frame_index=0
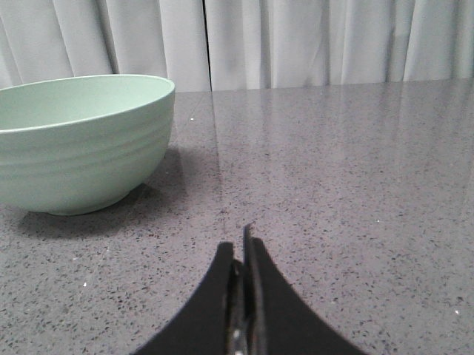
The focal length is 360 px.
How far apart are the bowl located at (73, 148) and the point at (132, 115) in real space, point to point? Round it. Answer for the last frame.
0.05 metres
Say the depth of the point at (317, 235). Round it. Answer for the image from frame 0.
0.27 metres
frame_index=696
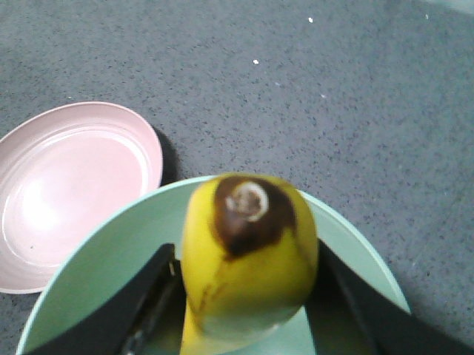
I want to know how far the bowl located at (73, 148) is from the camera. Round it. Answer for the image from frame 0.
0.25 metres
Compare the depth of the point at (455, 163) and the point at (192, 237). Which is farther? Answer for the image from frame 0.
the point at (455, 163)
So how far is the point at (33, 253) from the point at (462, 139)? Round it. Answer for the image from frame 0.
0.45 metres
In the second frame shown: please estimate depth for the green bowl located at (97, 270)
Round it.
0.23 metres
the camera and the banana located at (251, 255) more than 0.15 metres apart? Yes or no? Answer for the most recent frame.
no
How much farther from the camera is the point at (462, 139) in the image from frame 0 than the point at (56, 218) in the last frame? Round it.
0.09 metres
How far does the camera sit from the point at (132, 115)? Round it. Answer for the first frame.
0.27 metres
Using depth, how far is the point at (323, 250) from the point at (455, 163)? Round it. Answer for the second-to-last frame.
0.21 metres
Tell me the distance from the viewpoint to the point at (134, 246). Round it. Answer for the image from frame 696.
0.24 metres
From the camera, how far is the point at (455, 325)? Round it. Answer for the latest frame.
0.25 metres
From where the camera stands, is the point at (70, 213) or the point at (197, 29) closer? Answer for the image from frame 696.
the point at (70, 213)
